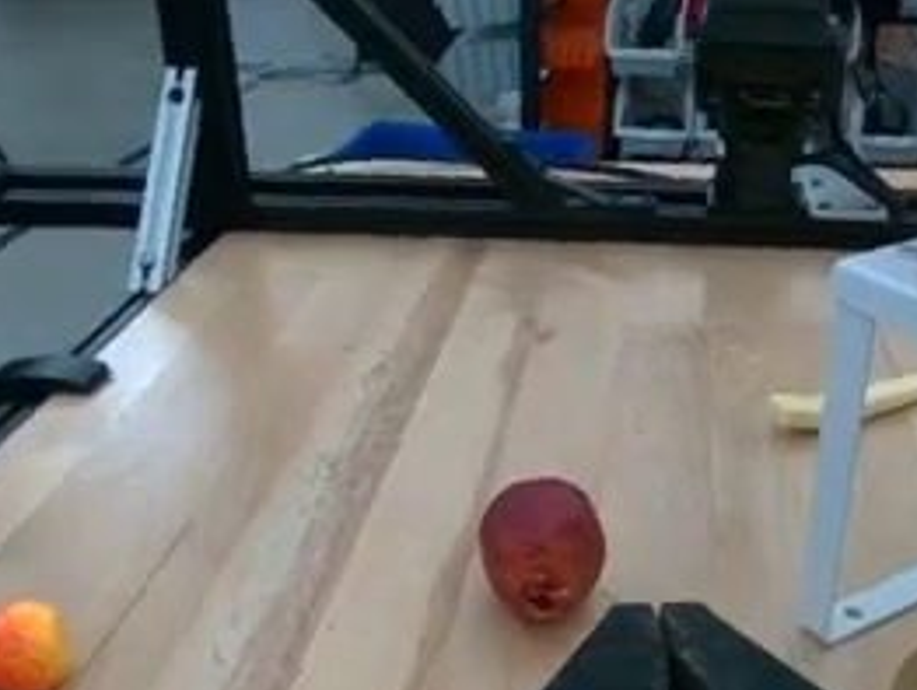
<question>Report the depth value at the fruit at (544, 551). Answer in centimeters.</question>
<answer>38.5 centimeters</answer>
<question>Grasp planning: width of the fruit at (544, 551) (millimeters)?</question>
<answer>42 millimeters</answer>
